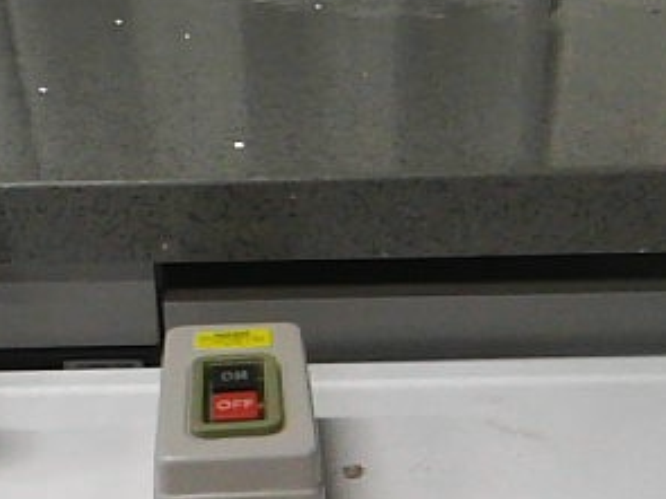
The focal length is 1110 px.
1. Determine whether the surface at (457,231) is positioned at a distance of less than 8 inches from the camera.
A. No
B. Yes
A
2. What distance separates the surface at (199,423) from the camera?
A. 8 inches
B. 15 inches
B
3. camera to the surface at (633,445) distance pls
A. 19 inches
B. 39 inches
A
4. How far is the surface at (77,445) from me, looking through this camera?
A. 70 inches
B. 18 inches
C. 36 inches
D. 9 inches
B
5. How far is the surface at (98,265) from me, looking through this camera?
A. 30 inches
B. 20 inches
B
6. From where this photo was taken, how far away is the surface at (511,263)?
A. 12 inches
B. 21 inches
B
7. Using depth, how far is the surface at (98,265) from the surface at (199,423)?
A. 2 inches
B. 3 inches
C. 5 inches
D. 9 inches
C
